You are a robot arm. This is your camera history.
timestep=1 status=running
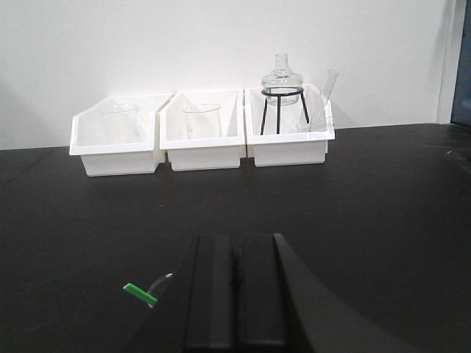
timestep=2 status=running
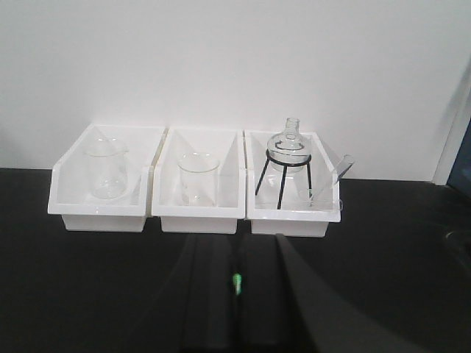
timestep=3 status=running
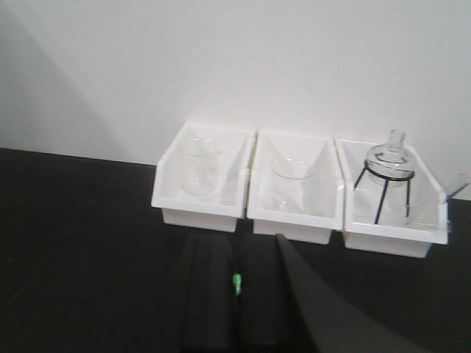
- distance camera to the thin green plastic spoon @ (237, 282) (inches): 3.6
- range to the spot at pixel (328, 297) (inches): 3.2
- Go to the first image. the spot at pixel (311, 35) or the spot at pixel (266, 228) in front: spot at pixel (266, 228)
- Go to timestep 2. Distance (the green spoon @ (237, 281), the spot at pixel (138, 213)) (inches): 20.4
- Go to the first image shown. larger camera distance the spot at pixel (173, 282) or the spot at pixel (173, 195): spot at pixel (173, 195)
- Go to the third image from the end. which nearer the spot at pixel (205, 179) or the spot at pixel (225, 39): spot at pixel (205, 179)
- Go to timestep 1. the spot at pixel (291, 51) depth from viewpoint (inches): 31.6
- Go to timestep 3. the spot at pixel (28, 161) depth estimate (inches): 32.6
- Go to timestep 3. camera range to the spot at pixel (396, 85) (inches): 27.1
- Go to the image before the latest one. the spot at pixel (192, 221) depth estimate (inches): 24.2
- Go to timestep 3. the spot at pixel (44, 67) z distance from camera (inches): 30.2
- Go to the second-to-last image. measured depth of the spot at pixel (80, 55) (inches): 27.1
